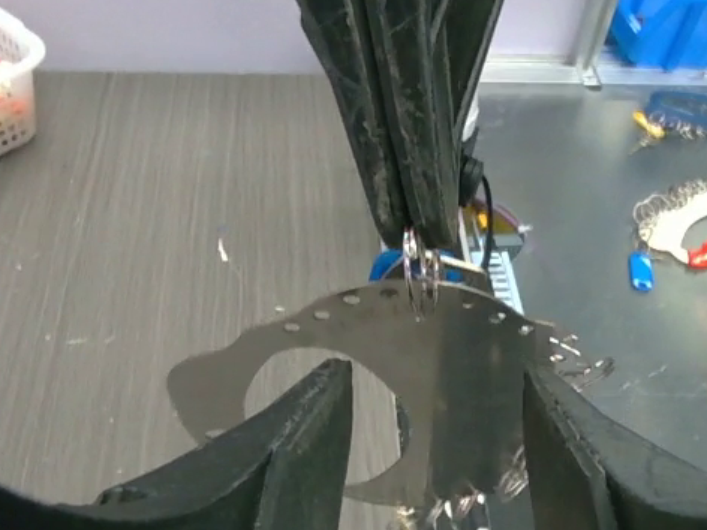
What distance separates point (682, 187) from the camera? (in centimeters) The camera sees point (682, 187) at a depth of 70.2 cm.
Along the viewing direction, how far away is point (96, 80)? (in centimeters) From the lens, point (96, 80) is about 81.6 cm away.
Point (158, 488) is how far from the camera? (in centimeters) The z-distance from the camera to point (158, 488) is 7.7 cm.
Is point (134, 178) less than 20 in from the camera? No
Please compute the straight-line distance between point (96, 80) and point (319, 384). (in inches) Point (96, 80) and point (319, 384) sit about 30.9 in from each other.
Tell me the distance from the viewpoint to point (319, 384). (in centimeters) The distance from the camera to point (319, 384) is 12.6 cm.
